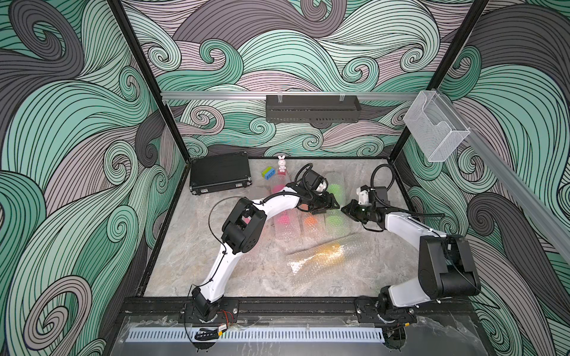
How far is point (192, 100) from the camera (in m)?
1.01
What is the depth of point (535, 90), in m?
0.58
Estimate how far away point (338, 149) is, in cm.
123.3
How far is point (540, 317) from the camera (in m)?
0.57
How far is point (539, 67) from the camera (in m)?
0.57
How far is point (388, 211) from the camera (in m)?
0.67
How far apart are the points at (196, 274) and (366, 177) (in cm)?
93.5
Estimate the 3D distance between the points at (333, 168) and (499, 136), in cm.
65.2
